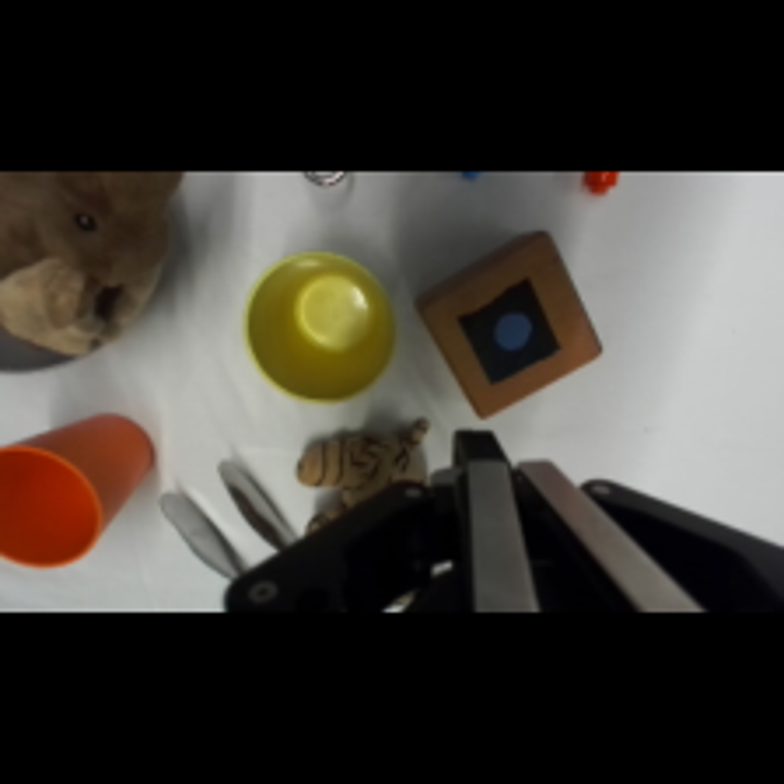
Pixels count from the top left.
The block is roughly 8.8 cm across.
